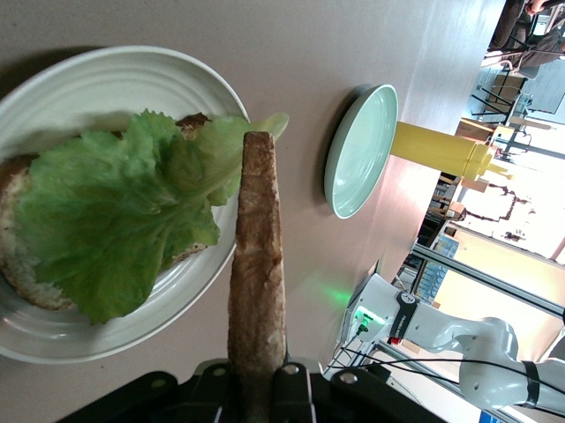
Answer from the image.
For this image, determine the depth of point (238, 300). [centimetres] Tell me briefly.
About 12.0 centimetres.
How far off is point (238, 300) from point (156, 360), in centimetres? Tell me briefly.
Straight line: 24.7 centimetres.
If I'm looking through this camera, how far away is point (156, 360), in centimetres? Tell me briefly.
Looks like 31.8 centimetres.
